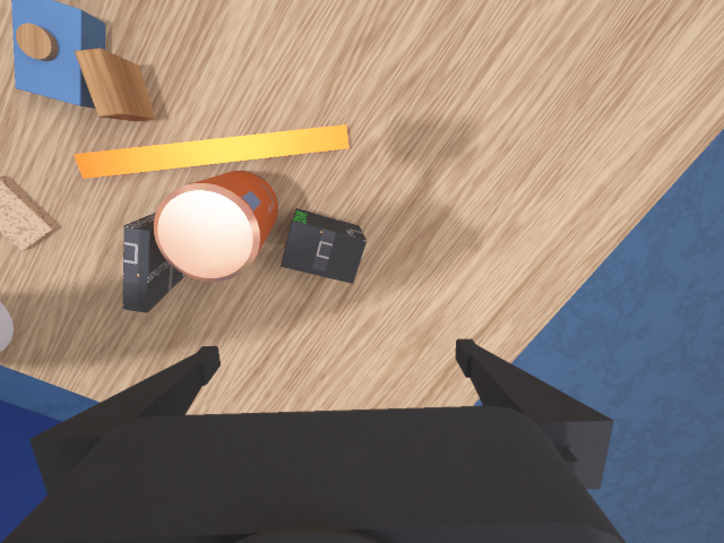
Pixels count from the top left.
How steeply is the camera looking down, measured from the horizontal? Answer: Approximately 69 deg
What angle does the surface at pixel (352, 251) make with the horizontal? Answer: Approximately 0 deg
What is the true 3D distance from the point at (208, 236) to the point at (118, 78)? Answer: Approximately 14.5 cm
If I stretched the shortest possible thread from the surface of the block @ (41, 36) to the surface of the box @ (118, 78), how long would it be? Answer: Approximately 1.0 cm
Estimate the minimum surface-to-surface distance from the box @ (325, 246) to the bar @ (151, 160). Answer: Approximately 5.0 cm
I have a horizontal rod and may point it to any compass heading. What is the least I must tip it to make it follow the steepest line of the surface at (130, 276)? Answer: Approximately 0 deg
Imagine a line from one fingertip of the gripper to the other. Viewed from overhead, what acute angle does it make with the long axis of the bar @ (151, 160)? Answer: Approximately 5 deg
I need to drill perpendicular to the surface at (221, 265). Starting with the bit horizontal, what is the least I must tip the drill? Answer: Approximately 90 deg
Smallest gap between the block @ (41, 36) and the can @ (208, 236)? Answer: Approximately 10.3 cm
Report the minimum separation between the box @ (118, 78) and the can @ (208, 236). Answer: Approximately 6.8 cm
